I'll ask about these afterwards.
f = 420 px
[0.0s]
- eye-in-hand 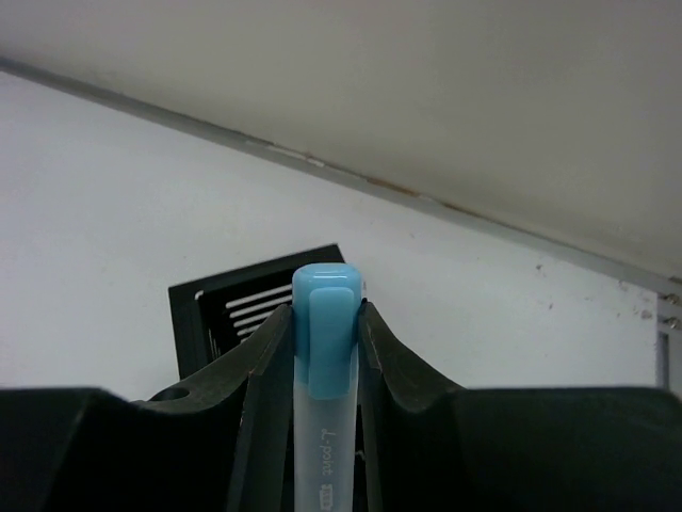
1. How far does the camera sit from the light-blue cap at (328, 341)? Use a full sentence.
Seen from the camera, the light-blue cap at (328, 341) lies at a depth of 139mm.
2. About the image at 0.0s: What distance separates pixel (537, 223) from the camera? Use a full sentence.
The camera is separated from pixel (537, 223) by 457mm.
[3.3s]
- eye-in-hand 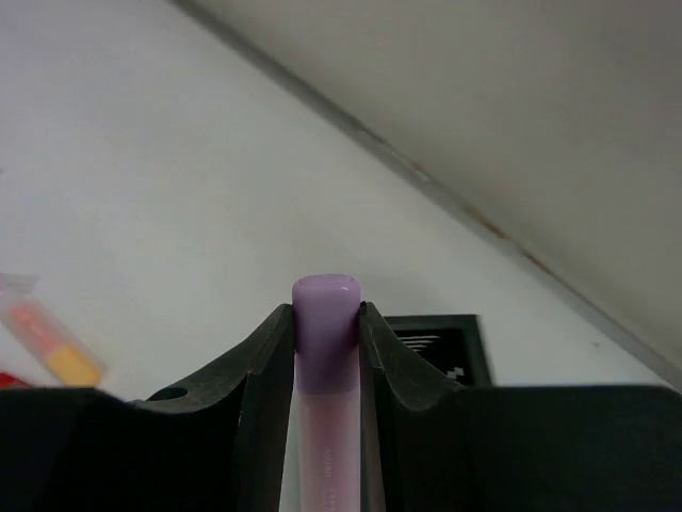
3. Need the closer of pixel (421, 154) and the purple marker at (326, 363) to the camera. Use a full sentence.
Of pixel (421, 154) and the purple marker at (326, 363), the shallower in depth is the purple marker at (326, 363).
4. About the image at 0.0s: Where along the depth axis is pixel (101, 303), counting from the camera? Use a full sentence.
In camera coordinates, pixel (101, 303) has a depth of 388mm.
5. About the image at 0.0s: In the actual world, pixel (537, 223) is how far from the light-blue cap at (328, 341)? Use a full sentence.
The segment joining pixel (537, 223) and the light-blue cap at (328, 341) has a length of 391mm.
